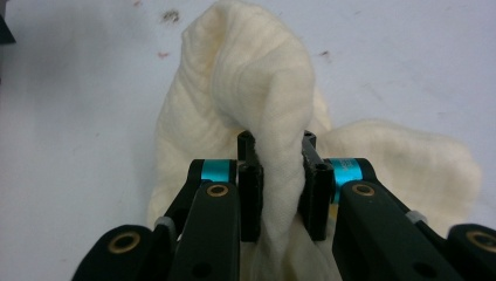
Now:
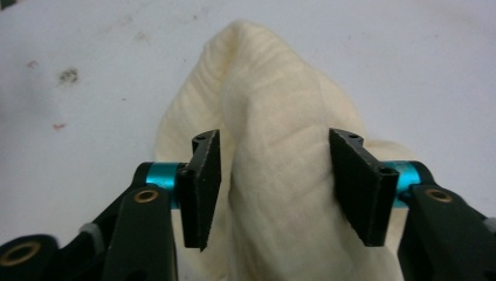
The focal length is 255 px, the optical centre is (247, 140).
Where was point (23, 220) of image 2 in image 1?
[133, 123]
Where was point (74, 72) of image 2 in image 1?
[176, 13]
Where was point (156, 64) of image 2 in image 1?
hidden
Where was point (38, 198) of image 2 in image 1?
[145, 108]
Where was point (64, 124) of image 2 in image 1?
[168, 54]
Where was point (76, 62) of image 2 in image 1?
[178, 5]
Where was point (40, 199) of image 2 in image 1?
[147, 109]
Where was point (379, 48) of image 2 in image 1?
[485, 21]
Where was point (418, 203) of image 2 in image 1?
on the gripper
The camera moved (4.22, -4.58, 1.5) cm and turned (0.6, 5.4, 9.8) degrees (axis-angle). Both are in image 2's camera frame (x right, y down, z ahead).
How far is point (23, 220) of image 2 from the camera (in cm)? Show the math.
Match in image 1: (133, 123)
Lens distortion: small
Without the rotation = (133, 123) rotated by (-0.6, -5.4, -9.8) degrees = (102, 148)
Parallax in x = 102 - 23 = 79 px
Pixels from centre = 102 - 247 = -145 px
Depth = (focal length * move right - pixels from centre * move ahead) / parallax = (255 * 4.22 - (-145) * 1.5) / 79 = (1076.1 - (-217.5)) / 79 = 1293.6 / 79 = 16.4 cm
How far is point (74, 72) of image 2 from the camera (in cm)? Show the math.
Match in image 1: (176, 13)
Lens distortion: small
Without the rotation = (176, 13) rotated by (-0.6, -5.4, -9.8) degrees = (129, 28)
Parallax in x = 129 - 74 = 55 px
Pixels from centre = 129 - 247 = -118 px
Depth = (focal length * move right - pixels from centre * move ahead) / parallax = (255 * 4.22 - (-118) * 1.5) / 55 = (1076.1 - (-177)) / 55 = 1253.1 / 55 = 22.8 cm
